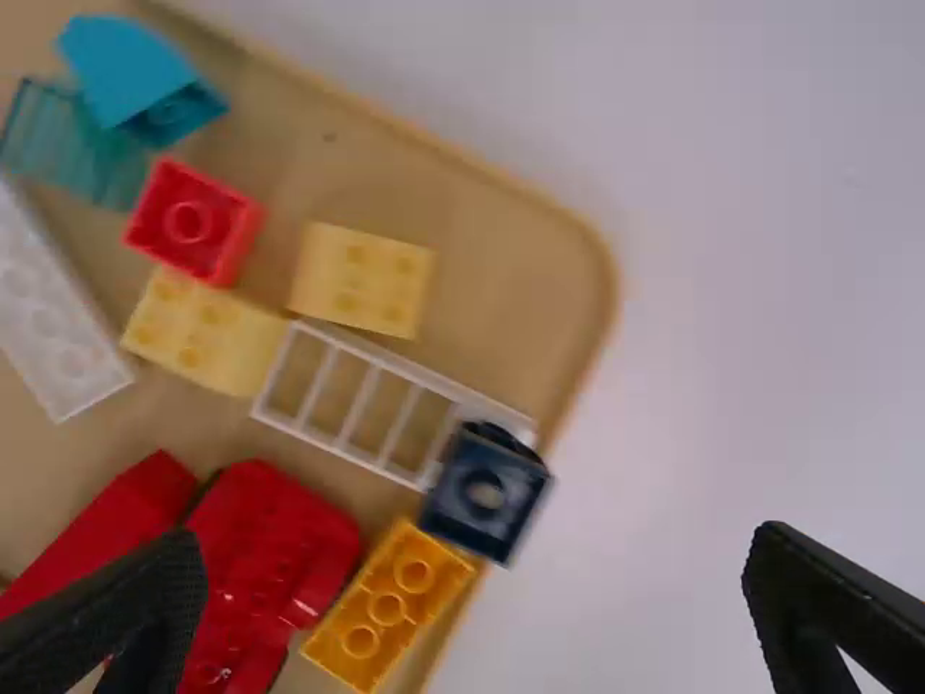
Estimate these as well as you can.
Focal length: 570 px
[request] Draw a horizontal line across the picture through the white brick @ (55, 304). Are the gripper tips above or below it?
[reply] below
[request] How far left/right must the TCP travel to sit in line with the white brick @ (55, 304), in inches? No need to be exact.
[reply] 6 left
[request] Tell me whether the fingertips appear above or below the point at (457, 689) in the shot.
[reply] above
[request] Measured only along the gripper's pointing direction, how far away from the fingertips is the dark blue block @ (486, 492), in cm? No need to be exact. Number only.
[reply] 7
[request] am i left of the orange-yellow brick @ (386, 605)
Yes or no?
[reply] no
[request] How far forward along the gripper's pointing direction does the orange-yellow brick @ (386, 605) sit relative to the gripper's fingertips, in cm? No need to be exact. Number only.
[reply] 7
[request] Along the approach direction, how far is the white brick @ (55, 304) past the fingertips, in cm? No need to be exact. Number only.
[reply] 12
